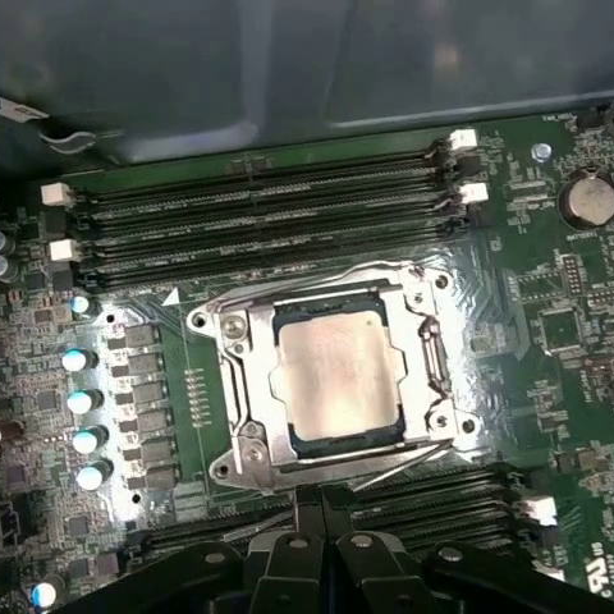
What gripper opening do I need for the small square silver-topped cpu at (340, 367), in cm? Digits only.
4.8
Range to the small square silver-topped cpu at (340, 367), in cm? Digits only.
18.4
